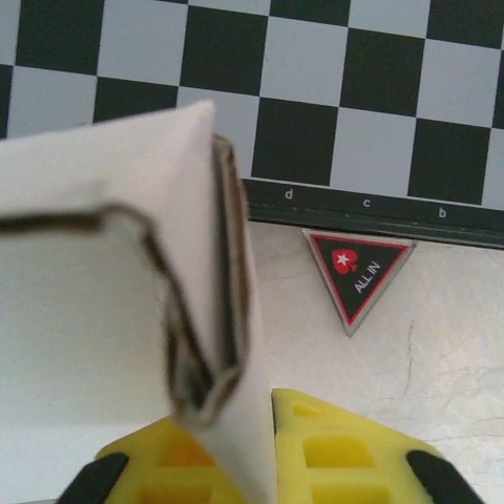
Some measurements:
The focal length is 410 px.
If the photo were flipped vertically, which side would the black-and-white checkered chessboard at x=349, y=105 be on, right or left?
Right
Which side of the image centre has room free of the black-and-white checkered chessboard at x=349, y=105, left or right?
Left
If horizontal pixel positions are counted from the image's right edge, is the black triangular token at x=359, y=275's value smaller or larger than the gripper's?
Smaller
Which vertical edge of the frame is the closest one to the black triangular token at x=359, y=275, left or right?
Right
